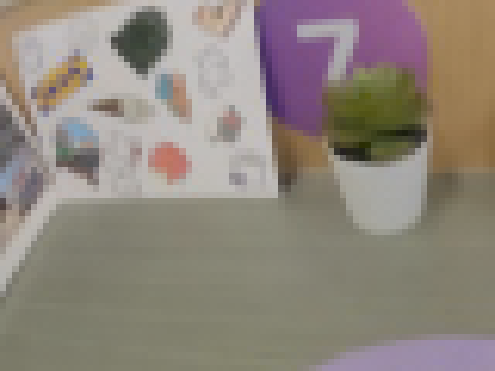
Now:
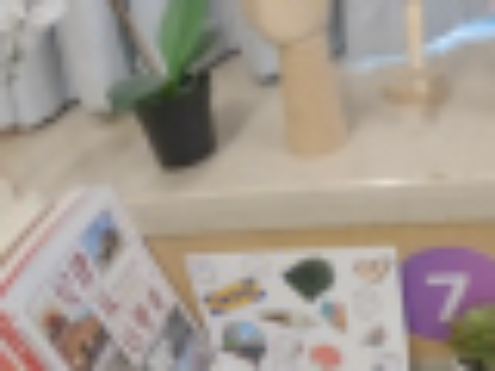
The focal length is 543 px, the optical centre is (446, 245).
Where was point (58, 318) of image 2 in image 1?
out of view
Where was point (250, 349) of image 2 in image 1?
[84, 158]
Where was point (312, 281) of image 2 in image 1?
[145, 44]
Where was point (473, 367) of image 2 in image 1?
[355, 158]
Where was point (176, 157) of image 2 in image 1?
out of view
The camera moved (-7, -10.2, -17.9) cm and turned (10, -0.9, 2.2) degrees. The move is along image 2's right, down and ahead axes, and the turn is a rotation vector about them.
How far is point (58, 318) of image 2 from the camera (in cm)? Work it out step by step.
In image 1: out of view, so can't triangulate
Depth by eye ≈ 34.8 cm
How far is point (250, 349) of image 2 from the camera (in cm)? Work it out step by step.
In image 1: (84, 158)
Lens distortion: too large to triangulate
Depth by eye ≈ 53.7 cm
